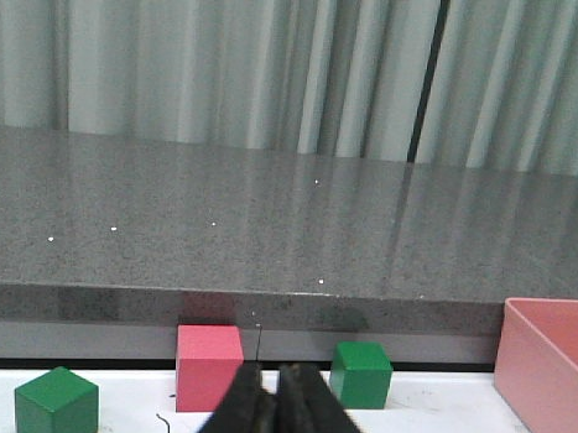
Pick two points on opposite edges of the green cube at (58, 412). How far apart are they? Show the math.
Real size ≈ 7.1 cm
Opposite edges: (18, 432), (97, 394)
Size in the image = sqrt((97 - 18)^2 + (432 - 394)^2) = 88 px
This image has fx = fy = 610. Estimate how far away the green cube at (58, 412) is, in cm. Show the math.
Depth = focal length * real size / size in the image = 610 * 7.1 / 88 = 49.2 cm
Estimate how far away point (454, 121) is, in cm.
127.7
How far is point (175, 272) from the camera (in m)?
0.632
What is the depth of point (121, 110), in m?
1.155
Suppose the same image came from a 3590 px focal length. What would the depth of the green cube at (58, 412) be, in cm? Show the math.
Depth = focal length * real size / size in the image = 3590 * 7.1 / 88 = 289.6 cm
